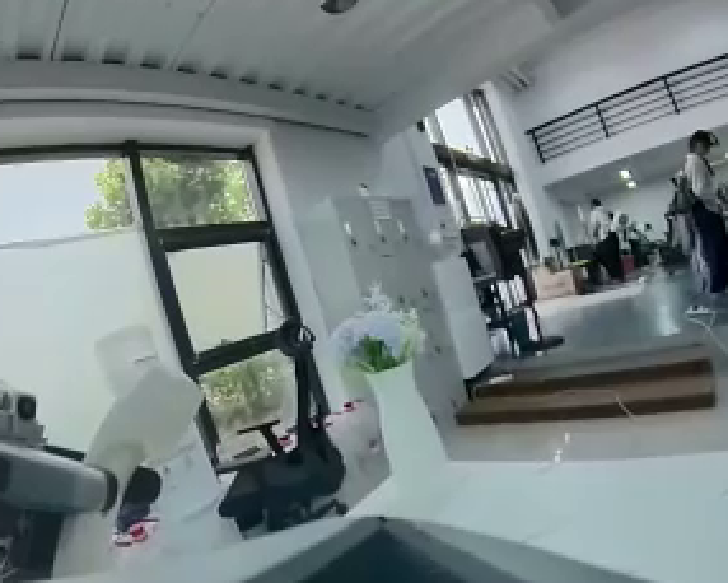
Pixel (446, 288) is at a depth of 305.9 cm.
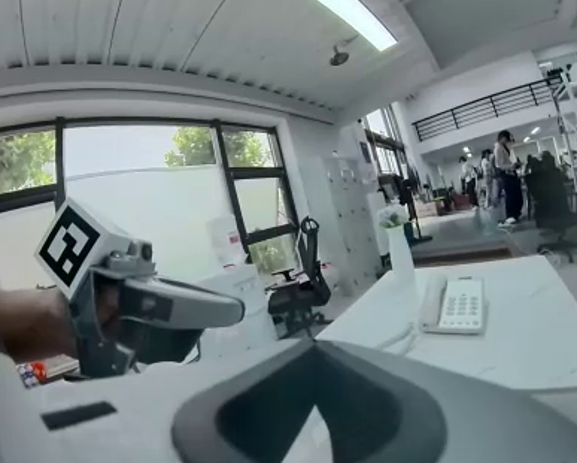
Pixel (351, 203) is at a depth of 298.5 cm.
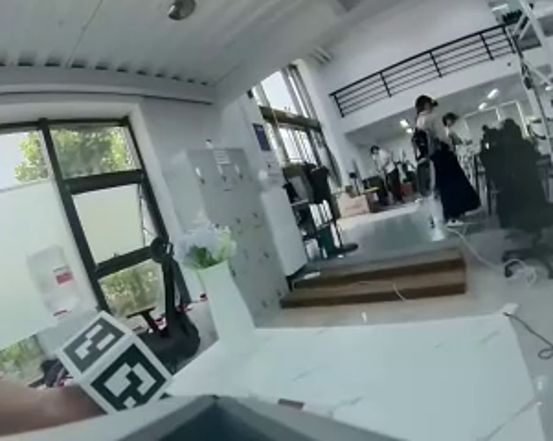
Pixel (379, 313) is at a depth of 224.4 cm.
